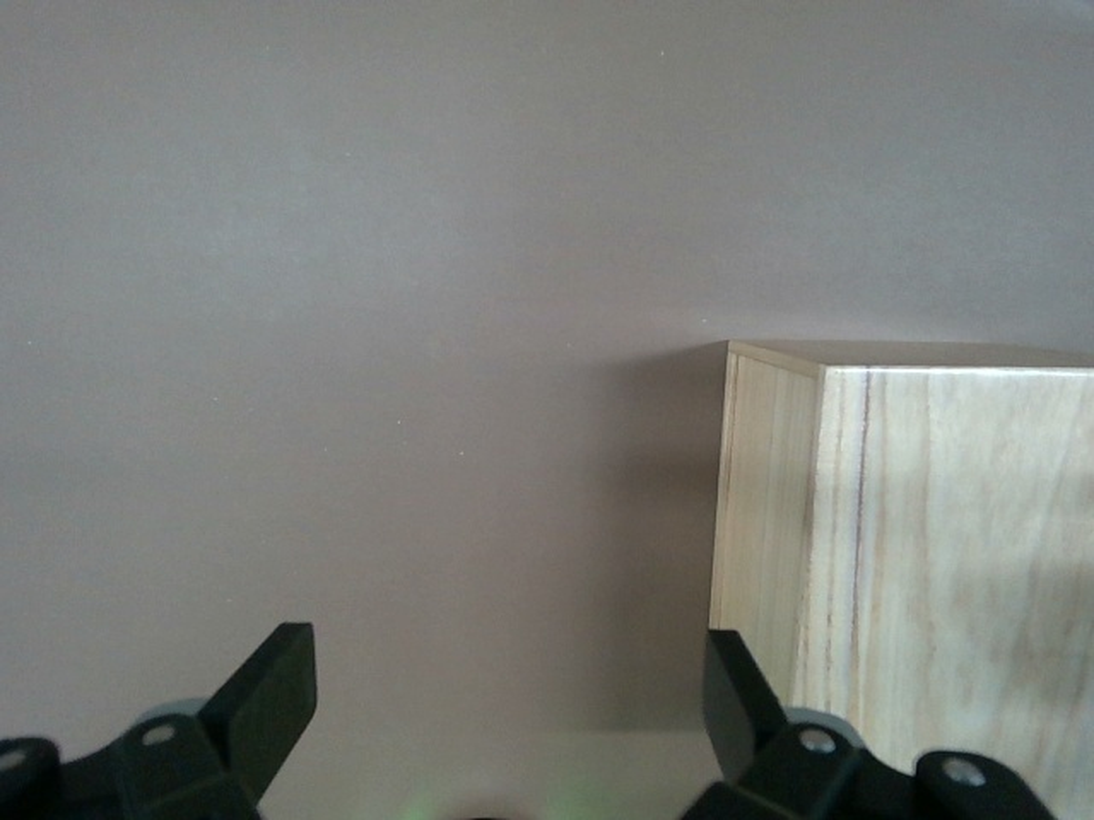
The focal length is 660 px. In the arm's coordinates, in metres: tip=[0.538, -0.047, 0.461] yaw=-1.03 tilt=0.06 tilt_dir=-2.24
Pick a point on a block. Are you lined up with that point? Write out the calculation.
Block: at (906, 533)
Spot straight below the gripper: (530, 411)
Error right in the image ~ 0.249 m
Error up in the image ~ -0.059 m
Image right, in the arm's axes = (cos(yaw), sin(yaw)) = (cos(-1.03), sin(-1.03)) = (0.515, -0.857)
Image up, in the arm's axes = (-sin(yaw), cos(yaw)) = (0.857, 0.515)
Move = error right * image right + error up * image up = 0.249 * (0.515, -0.857) + (-0.059) * (0.857, 0.515) = (0.078, -0.244) m
Goal = tip + move = (0.538, -0.047) + (0.078, -0.244) = (0.616, -0.291) m
Length of the move = sqrt(0.078**2 + (-0.244)**2) = 0.256 m
Lined up (within 0.02 m)? 0.256 >= 0.02, so no
